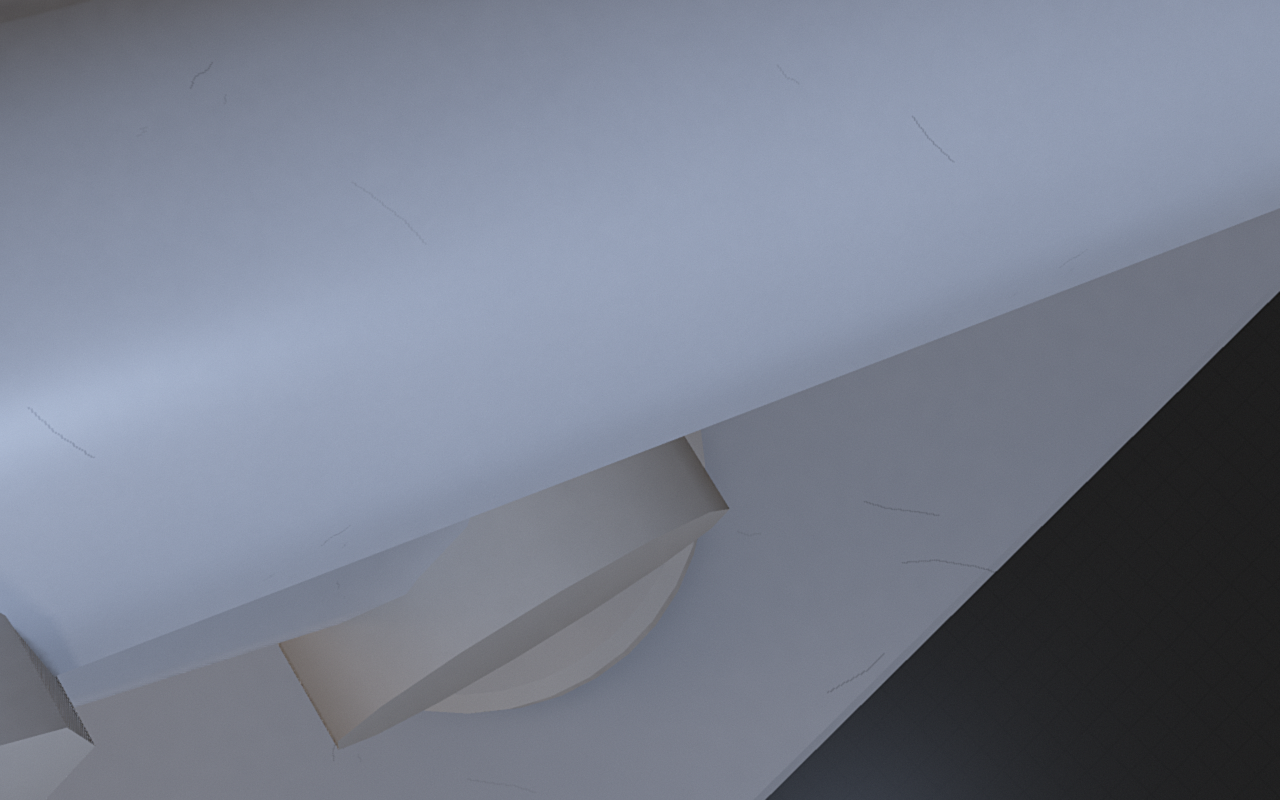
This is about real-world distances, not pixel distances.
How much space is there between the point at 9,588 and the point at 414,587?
142 millimetres

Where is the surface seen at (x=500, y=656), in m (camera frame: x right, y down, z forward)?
(-0.026, 0.047, 0.345)

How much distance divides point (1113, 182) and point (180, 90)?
95 millimetres

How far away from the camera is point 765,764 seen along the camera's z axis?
434mm

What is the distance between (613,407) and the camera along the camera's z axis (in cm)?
17.8

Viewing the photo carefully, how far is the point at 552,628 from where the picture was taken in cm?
35.5

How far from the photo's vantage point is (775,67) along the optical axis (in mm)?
173

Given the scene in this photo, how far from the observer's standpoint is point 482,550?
295 millimetres

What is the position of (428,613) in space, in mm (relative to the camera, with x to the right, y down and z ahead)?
(-33, 33, 295)

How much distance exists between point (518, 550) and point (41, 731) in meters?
0.147

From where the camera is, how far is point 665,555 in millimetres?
348

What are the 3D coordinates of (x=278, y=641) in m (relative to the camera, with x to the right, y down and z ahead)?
(-0.054, 0.036, 0.280)

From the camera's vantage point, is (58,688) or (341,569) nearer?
(58,688)

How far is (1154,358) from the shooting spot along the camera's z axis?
445 millimetres

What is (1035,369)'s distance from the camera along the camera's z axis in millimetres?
446

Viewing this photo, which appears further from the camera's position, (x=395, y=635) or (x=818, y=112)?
(x=395, y=635)

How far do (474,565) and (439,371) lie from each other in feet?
0.438

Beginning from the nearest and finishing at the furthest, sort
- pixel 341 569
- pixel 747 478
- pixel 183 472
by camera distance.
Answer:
pixel 183 472 < pixel 341 569 < pixel 747 478

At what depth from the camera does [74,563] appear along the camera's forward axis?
0.157 metres

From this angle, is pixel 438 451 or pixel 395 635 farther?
pixel 395 635

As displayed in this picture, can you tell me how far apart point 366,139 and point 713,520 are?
18.6 centimetres

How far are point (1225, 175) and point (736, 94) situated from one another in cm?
6.3

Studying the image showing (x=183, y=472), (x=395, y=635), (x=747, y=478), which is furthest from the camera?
(x=747, y=478)
